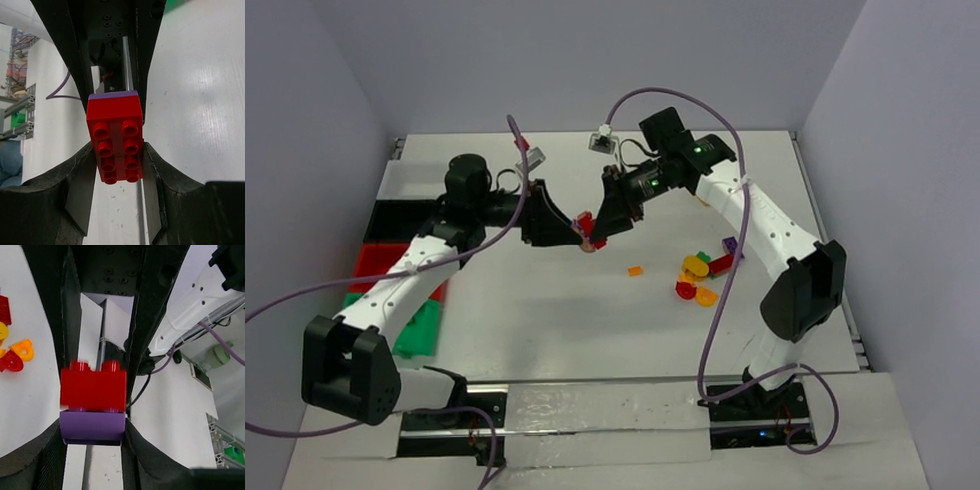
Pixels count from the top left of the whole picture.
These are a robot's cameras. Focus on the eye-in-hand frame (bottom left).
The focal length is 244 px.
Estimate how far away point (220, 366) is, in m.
1.049
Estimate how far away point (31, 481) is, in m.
0.074
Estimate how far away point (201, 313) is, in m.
0.414
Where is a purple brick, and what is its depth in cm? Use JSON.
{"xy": [92, 427], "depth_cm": 11.8}
